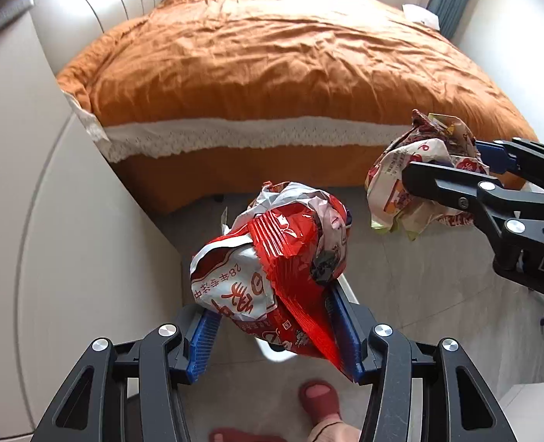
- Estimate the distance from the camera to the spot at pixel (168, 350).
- 6.6cm
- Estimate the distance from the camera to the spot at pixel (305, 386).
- 57.8cm
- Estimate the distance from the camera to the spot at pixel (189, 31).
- 46.1cm
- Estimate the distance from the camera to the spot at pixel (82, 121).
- 31.7cm
